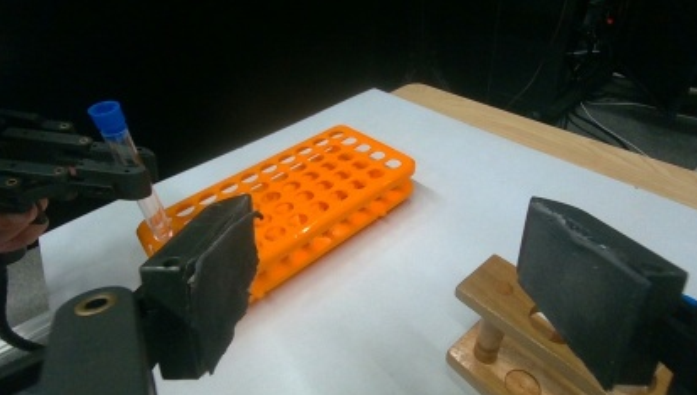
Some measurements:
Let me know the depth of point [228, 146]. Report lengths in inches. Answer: 44.2 inches.
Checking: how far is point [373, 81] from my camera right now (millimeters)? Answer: Maybe 1549 millimeters.
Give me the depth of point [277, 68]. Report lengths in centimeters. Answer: It's about 116.9 centimeters away.
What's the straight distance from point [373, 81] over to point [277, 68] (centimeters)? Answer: Roughly 51.1 centimeters in a straight line.
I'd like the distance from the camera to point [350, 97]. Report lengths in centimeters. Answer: Point [350, 97] sits about 146.4 centimeters away.
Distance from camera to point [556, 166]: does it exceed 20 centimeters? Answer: Yes.
